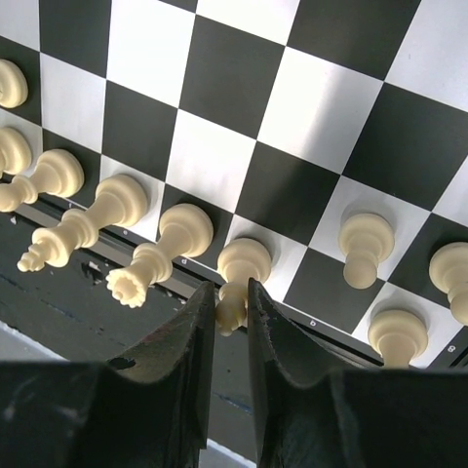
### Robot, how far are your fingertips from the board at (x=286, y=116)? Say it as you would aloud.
Seven centimetres.

